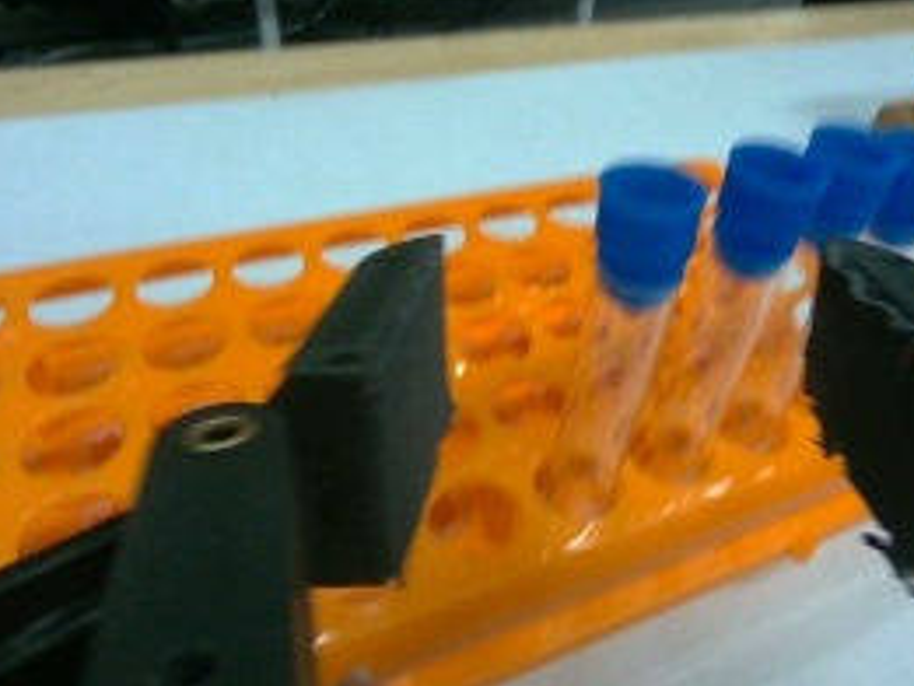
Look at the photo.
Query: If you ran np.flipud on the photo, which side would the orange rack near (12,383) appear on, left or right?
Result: Left
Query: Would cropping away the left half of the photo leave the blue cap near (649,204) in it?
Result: Yes
